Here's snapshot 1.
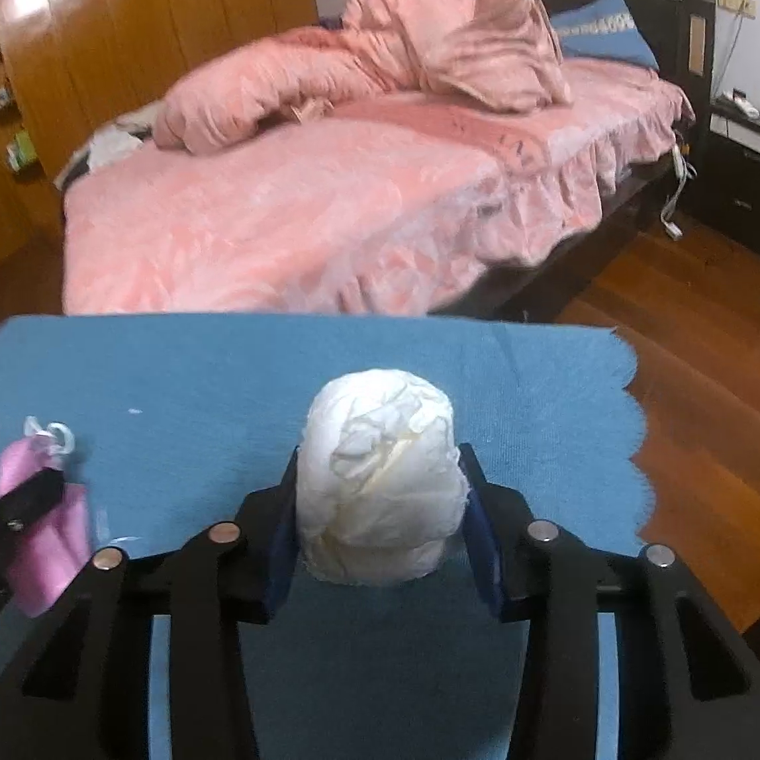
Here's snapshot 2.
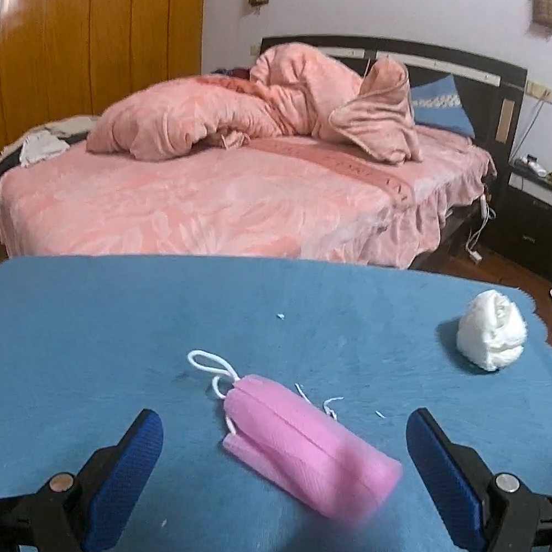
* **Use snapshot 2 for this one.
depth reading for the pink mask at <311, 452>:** 14.3 cm
